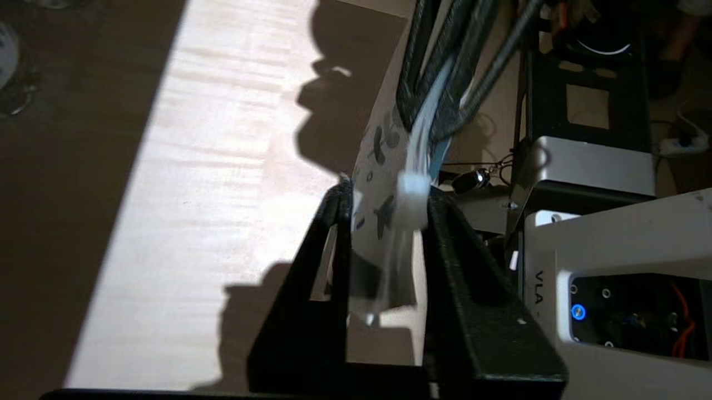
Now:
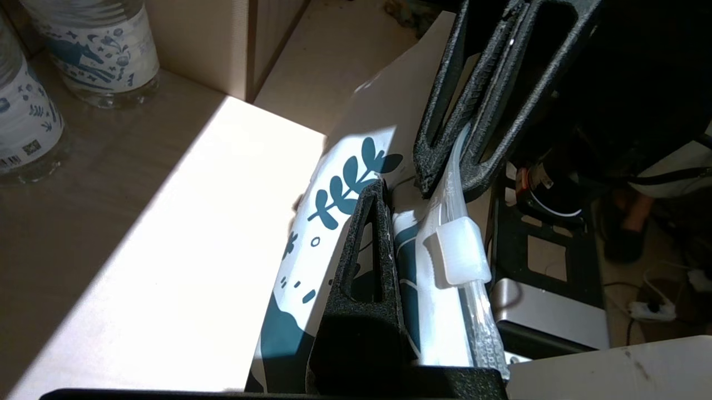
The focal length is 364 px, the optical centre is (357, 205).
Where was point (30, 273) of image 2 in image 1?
[53, 213]
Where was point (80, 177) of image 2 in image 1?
[63, 100]
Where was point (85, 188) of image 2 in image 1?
[73, 111]
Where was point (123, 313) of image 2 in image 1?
[161, 237]
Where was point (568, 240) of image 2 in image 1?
[611, 82]
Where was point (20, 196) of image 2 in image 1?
[6, 133]
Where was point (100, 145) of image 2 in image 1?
[70, 57]
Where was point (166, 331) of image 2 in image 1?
[209, 247]
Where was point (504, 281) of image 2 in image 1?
[542, 139]
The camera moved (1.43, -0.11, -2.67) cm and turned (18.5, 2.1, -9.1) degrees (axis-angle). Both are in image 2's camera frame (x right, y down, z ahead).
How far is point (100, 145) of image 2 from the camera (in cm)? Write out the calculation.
Match in image 1: (70, 57)
Lens distortion: small
Corrected for the turn = (70, 57) rotated by (-18.5, -2.1, 9.1) degrees = (92, 139)
Shift in x = 92 − 100 = -8 px, too small to triangulate
Depth ≈ 27.3 cm
